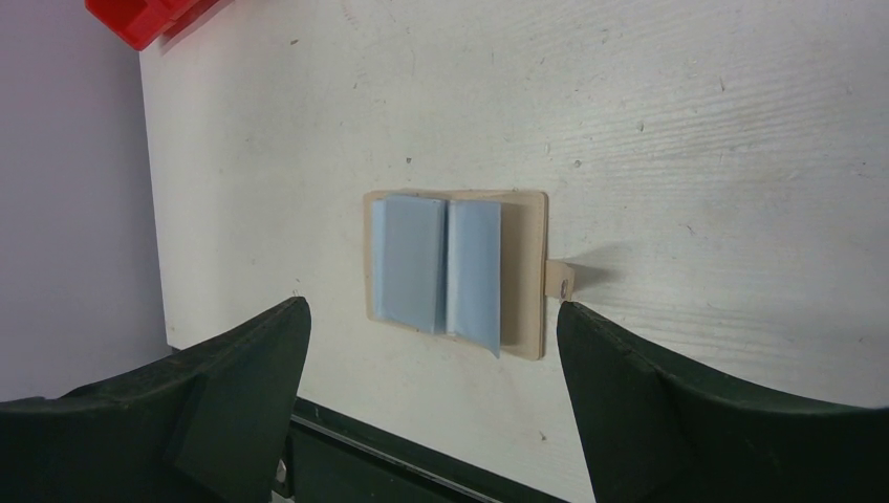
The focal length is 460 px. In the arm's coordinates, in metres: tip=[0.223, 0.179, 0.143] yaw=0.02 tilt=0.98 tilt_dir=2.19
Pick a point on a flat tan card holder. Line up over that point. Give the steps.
Flat tan card holder: pixel (520, 267)
Where the gripper would land: (595, 260)
Offset right in the image ≈ -0.047 m
Offset up in the image ≈ -0.009 m
Image right, in the arm's axes = (cos(yaw), sin(yaw)) = (cos(0.02), sin(0.02)) = (1.000, 0.020)
Image up, in the arm's axes = (-sin(yaw), cos(yaw)) = (-0.020, 1.000)
Move = offset right × image right + offset up × image up = -0.047 × (1.000, 0.020) + (-0.009) × (-0.020, 1.000) = (-0.047, -0.010) m
Target = tip + move = (0.223, 0.179) + (-0.047, -0.010) = (0.176, 0.169) m
Distance to move = √((-0.047)² + (-0.010)²) = 0.048 m
Lined up before the move (within 0.02 m)? 0.048 ≥ 0.02, so no
